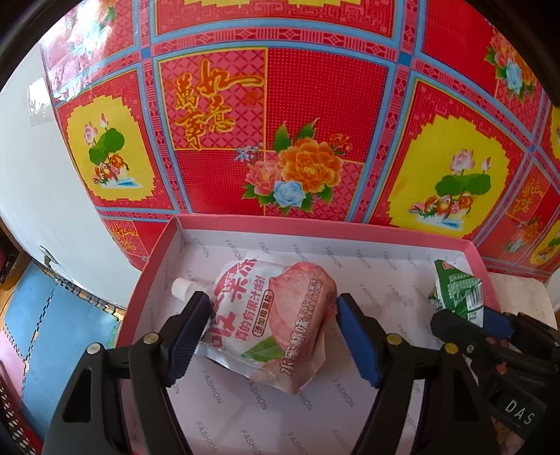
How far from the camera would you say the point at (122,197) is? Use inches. 6.9 inches
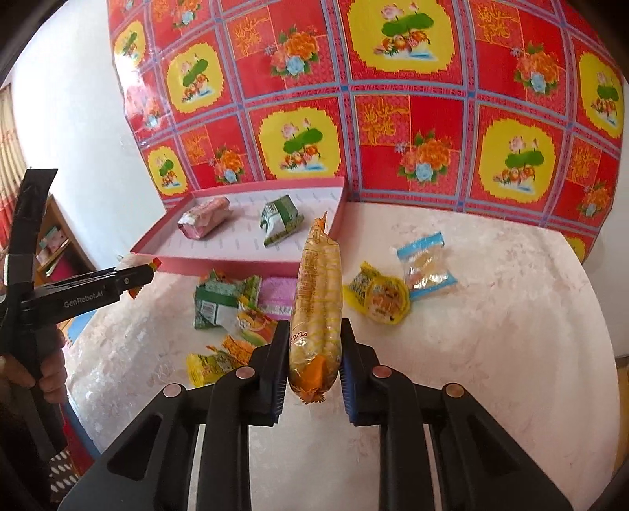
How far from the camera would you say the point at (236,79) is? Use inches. 9.6 inches
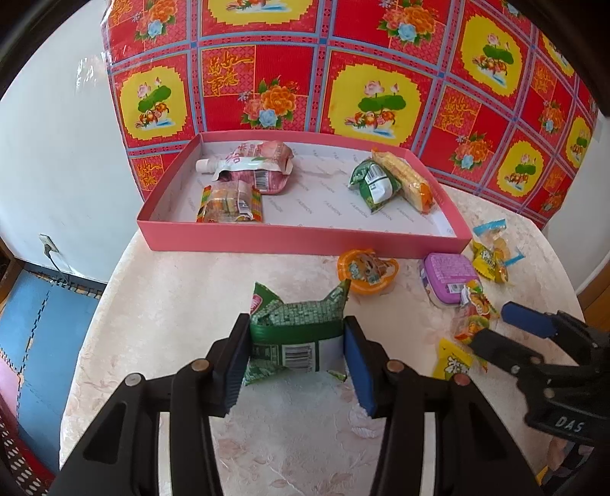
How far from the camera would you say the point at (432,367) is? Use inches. 4.9 inches
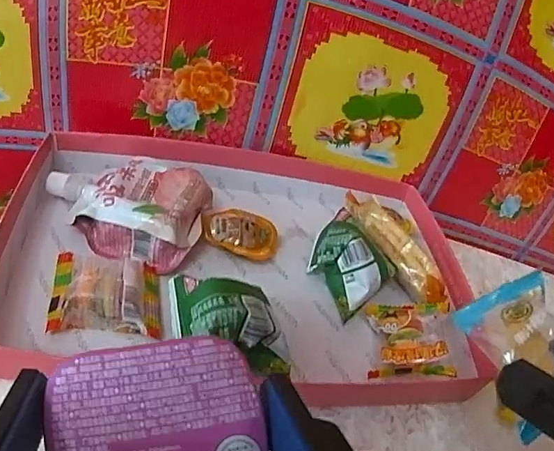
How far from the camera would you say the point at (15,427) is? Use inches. 2.8 inches
